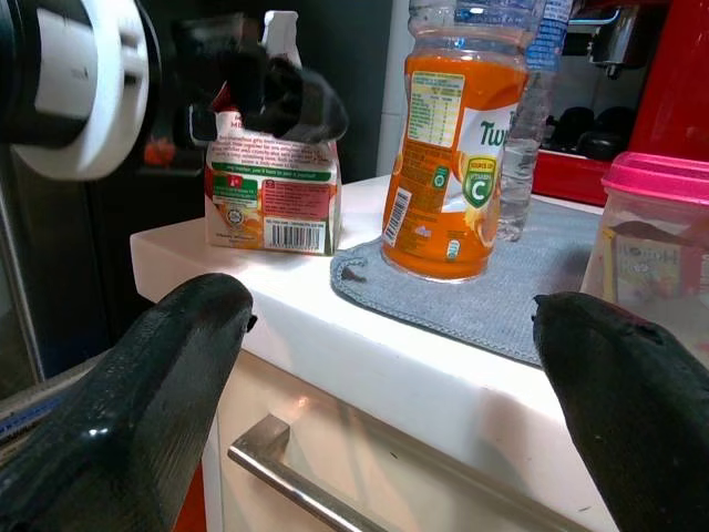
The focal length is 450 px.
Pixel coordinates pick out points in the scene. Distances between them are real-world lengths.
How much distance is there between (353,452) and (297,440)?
0.036 meters

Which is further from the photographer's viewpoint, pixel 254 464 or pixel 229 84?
pixel 254 464

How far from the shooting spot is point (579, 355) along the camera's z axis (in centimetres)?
8.3

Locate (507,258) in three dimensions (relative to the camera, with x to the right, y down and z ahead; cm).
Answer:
(8.5, -0.2, 24.9)

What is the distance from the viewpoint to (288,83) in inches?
6.12

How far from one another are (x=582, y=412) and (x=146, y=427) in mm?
74

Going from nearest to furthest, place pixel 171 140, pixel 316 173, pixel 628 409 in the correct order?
pixel 628 409 < pixel 171 140 < pixel 316 173

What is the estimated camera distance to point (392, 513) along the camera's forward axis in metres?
0.205

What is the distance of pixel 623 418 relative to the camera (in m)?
0.071

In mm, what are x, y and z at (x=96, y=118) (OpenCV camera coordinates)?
(-74, -41, 126)

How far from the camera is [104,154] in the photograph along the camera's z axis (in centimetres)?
13.1

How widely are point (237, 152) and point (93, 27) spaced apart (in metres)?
0.099

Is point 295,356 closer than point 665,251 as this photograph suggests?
No

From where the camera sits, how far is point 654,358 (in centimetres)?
6.6

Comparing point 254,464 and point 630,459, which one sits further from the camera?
point 254,464

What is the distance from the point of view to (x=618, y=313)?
0.256 feet

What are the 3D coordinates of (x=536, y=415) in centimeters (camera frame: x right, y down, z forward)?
(5.7, 4.8, 13.9)

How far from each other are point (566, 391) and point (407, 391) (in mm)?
83

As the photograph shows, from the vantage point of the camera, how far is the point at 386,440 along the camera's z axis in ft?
0.631

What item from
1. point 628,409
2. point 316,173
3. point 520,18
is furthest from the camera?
point 316,173

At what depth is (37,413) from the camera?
236 mm

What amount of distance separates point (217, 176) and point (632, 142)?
38.6 centimetres

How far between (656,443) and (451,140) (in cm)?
14.8
